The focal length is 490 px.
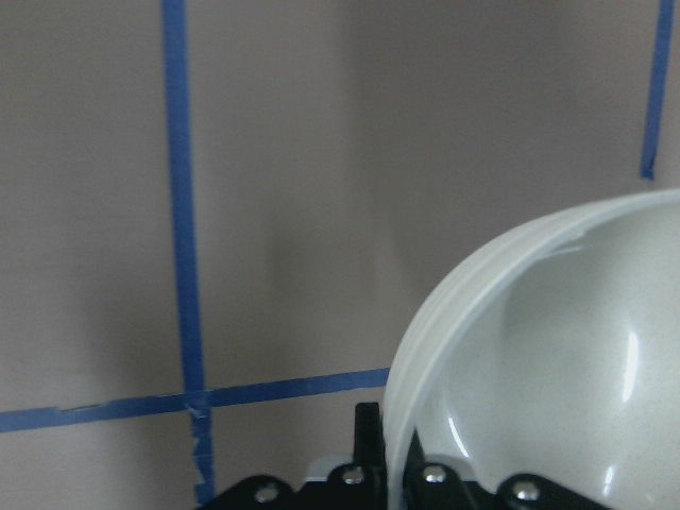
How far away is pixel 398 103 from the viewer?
0.235 meters

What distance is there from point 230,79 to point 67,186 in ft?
0.279

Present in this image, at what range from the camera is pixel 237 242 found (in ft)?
0.766

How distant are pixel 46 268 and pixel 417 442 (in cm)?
18.0

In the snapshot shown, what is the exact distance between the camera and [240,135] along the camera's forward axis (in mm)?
224

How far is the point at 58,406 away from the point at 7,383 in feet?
0.080

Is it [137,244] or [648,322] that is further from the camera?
[137,244]

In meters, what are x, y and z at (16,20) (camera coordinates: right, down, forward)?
(-0.132, -0.096, 0.198)

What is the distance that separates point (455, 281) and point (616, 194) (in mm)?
167

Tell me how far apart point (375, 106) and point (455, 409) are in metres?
0.140

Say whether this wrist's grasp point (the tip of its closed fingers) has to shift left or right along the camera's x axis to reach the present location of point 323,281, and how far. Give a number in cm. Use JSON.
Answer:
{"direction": "left", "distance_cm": 2.2}

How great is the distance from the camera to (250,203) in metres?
0.231

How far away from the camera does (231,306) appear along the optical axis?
0.239 meters

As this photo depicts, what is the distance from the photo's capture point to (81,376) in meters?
0.231

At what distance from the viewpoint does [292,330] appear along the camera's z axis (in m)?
0.247

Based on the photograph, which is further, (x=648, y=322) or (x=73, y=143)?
(x=73, y=143)

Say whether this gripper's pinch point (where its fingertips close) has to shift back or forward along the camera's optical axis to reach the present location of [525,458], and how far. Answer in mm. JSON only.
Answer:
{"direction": "forward", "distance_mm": 22}

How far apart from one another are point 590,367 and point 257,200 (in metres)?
0.155

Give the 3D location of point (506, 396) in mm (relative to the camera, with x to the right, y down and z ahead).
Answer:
(60, 51, 181)

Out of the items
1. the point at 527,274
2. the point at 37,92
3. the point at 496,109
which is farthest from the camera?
the point at 496,109

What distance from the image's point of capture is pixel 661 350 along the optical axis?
173 mm

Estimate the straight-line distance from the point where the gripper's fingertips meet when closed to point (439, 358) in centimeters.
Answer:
4.6

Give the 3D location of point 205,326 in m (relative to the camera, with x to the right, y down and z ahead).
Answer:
(-0.066, 0.034, 0.238)

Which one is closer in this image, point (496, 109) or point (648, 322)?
point (648, 322)

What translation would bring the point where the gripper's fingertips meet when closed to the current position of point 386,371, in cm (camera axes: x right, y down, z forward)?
(1.1, 0.3, 10.1)

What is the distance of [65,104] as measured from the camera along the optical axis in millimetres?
208

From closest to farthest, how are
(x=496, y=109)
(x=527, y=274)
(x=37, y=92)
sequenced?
(x=527, y=274) → (x=37, y=92) → (x=496, y=109)
